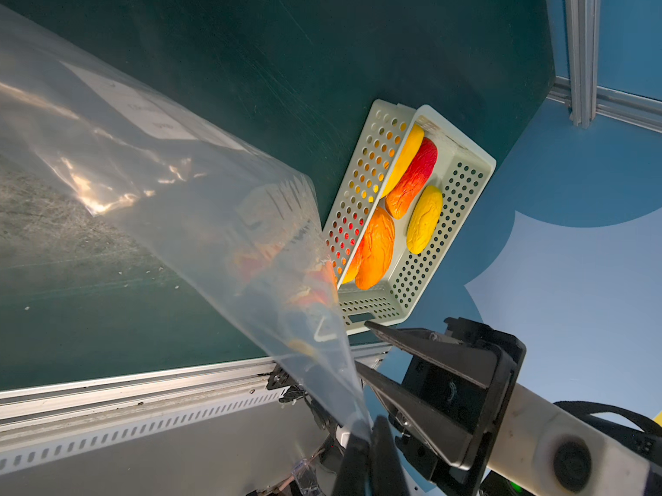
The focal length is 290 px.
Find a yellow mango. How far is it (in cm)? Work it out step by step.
Position in the image: (428, 209)
Edge pixels: (413, 253), (435, 187)
Size in the image = sqrt((435 - 413)^2 + (253 - 187)^2) = 70 px
Physical size ≈ 12.0 cm
Distance = focal length * physical size / size in the image = 290 * 12.0 / 70 = 49.7 cm
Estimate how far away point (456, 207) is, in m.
0.526
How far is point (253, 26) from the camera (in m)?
0.252
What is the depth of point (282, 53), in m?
0.277
